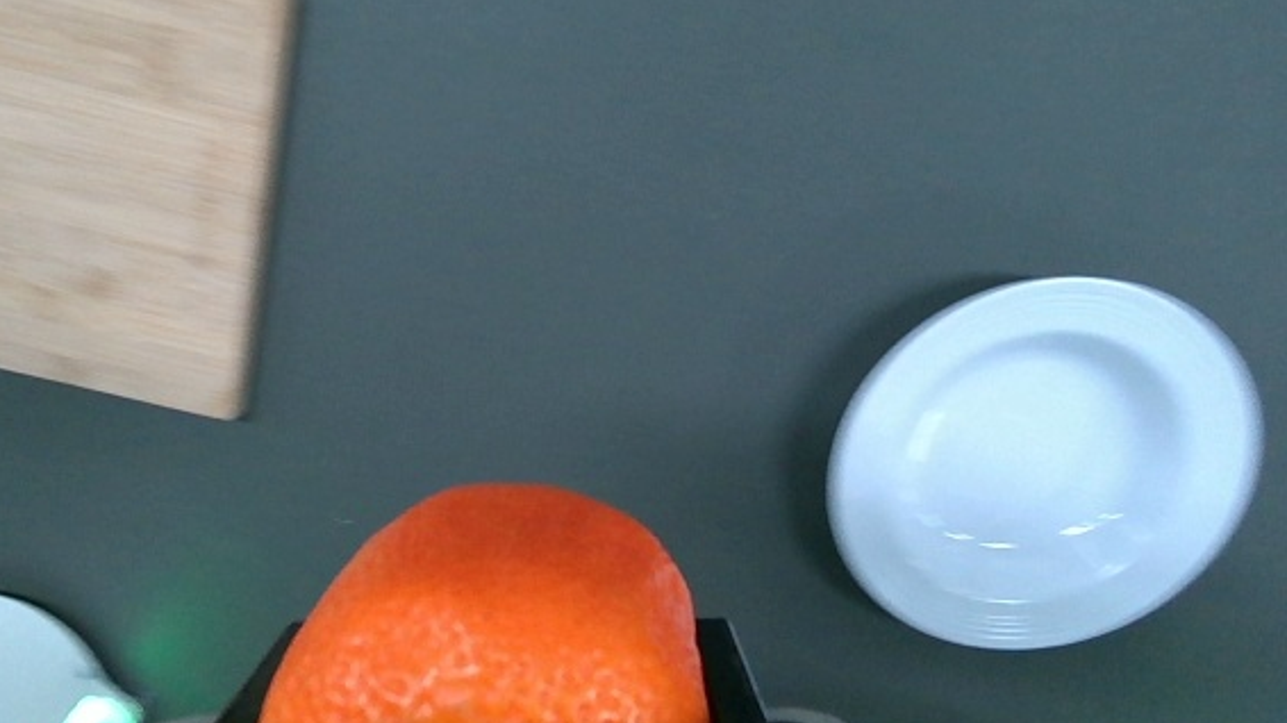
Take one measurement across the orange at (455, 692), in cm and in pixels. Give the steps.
Actual size ≈ 5.9 cm
Edge pixels: (269, 692), (703, 692)
Apparent size = 703 - 269 = 434 px
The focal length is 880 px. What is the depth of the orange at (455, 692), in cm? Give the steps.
Distance = focal length · actual size / apparent size = 880 · 5.9 / 434 = 12.0 cm
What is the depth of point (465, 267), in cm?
47.9
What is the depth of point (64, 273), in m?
0.48
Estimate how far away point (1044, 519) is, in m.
0.50
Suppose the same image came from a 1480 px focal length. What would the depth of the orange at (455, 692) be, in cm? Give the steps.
Distance = focal length · actual size / apparent size = 1480 · 5.9 / 434 = 20.1 cm
